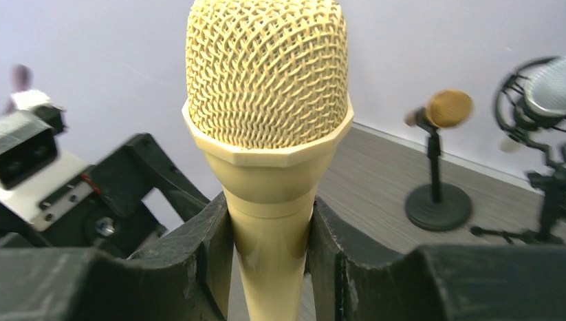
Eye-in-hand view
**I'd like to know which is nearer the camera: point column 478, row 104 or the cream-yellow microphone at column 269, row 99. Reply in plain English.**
Out of point column 478, row 104 and the cream-yellow microphone at column 269, row 99, closest to the camera is the cream-yellow microphone at column 269, row 99.

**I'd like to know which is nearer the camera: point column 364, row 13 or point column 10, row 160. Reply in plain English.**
Out of point column 364, row 13 and point column 10, row 160, closest to the camera is point column 10, row 160.

